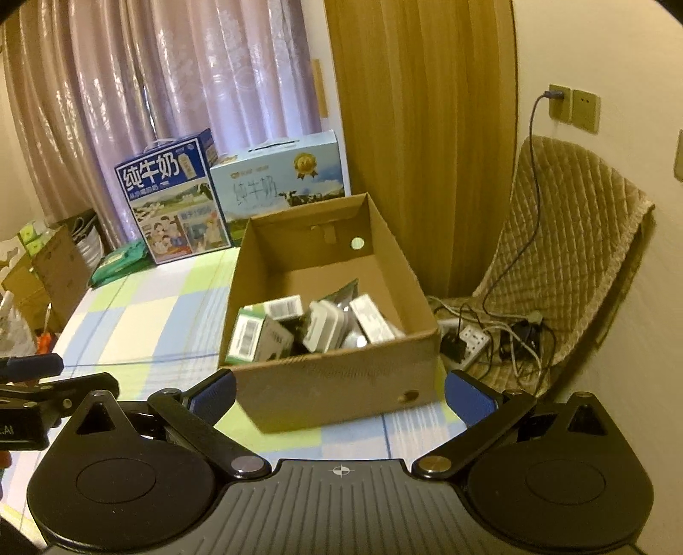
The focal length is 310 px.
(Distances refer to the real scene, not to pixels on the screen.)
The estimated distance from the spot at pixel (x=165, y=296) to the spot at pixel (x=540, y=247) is 34.5 inches.
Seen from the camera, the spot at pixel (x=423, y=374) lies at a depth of 12.4 inches.
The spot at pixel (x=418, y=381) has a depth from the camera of 12.7 inches.
